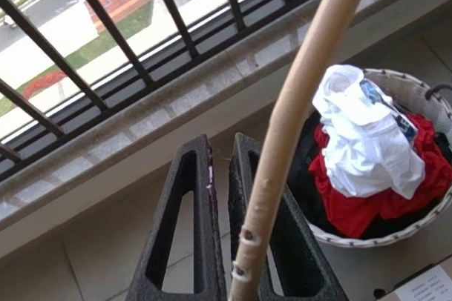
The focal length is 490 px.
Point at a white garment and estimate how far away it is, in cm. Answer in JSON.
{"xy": [372, 161], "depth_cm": 84.7}
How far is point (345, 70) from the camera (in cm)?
96.6
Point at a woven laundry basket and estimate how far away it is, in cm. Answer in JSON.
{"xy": [418, 98], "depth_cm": 99.0}
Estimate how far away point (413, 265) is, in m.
1.190
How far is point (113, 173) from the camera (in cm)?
131.3
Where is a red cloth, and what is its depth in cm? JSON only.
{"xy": [349, 211], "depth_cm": 97.5}
